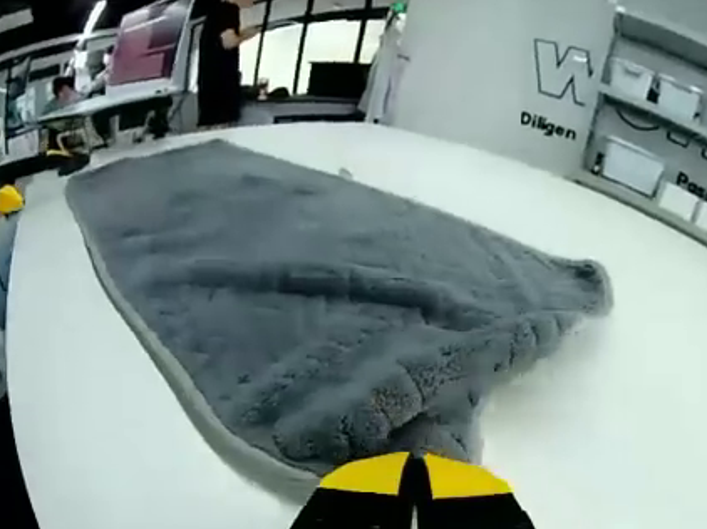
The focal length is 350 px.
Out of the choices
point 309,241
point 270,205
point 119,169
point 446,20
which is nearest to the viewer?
point 309,241

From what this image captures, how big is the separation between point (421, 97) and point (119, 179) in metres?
2.81

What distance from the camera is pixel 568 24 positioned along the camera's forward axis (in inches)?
72.89

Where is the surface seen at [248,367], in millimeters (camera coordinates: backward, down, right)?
(-162, 49, -52)

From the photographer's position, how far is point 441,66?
100.80 inches

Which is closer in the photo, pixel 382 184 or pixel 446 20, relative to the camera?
pixel 382 184

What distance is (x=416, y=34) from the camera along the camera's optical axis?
8.367 ft

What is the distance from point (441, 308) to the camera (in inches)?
8.55

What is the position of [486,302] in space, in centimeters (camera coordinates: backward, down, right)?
(-22.8, 2.5, 9.0)

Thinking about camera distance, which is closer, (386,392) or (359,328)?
(386,392)

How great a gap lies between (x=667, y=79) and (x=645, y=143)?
649 millimetres

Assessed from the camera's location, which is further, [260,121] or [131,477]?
[260,121]

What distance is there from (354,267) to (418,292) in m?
0.05

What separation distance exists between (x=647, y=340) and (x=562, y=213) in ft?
1.16

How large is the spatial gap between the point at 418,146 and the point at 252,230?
2.310 feet

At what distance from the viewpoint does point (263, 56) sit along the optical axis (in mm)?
4808

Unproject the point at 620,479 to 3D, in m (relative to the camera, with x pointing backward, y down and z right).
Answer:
(-0.110, 0.103, 0.125)

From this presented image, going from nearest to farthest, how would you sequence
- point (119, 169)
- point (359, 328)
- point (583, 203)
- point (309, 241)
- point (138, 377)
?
point (138, 377) → point (359, 328) → point (309, 241) → point (119, 169) → point (583, 203)

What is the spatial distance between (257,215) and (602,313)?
321 millimetres

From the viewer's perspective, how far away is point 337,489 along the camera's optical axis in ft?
0.26

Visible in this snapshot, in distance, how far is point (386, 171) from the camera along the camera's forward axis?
570mm

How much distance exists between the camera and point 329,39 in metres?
3.98

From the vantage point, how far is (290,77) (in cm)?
457.8
